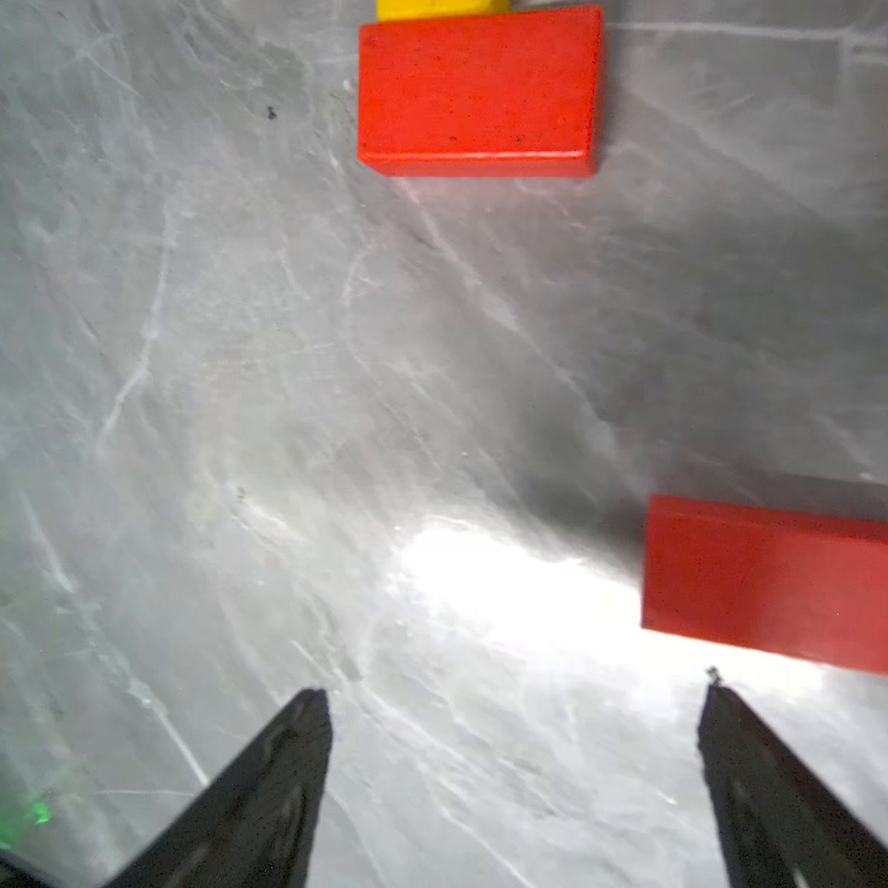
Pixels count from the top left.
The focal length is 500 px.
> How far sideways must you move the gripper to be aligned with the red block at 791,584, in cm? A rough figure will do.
7cm to the right
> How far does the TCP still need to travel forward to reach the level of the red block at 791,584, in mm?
about 26mm
